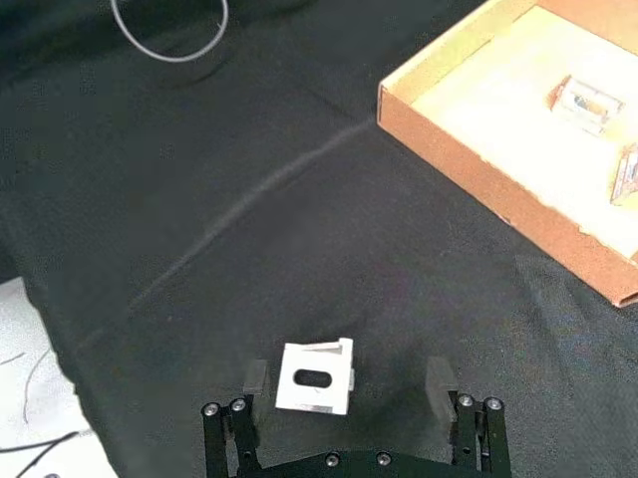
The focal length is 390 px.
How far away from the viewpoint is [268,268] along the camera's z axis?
25.6 centimetres

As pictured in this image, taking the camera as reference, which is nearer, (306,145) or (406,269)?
(406,269)

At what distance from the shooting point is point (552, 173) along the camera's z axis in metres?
0.270

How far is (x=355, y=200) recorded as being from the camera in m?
0.273

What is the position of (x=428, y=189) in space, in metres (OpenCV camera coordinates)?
(0.077, -0.035, 0.273)

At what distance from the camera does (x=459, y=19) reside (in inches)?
13.64

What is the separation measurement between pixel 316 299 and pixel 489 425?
5.26 inches

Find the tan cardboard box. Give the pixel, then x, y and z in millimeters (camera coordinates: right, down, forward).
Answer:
(479, 168), at (101, -44, 244)

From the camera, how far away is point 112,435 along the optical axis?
0.725 ft

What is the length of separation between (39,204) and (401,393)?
286 mm

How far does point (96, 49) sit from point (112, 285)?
0.778ft

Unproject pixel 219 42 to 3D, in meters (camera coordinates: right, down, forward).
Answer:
(-0.088, -0.178, 0.350)

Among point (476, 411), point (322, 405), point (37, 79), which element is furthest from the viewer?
point (37, 79)

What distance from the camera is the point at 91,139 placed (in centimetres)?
31.2

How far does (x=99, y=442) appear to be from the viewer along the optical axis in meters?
0.222

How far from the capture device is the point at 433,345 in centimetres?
22.9

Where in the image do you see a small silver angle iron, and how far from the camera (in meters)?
(315,376), 0.222 meters

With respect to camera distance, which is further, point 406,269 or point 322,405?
point 406,269

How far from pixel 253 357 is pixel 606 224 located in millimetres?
240
